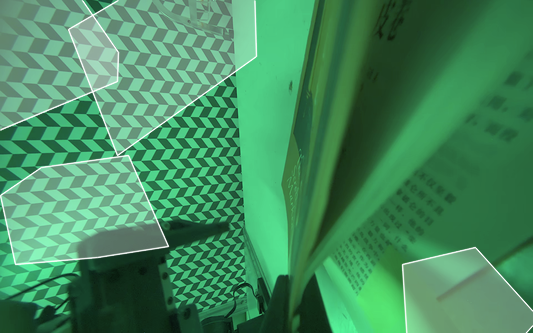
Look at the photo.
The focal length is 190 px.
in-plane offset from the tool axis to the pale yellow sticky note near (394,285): Right by 6.3 centimetres / down by 0.7 centimetres
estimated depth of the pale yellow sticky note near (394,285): 9.9 centimetres
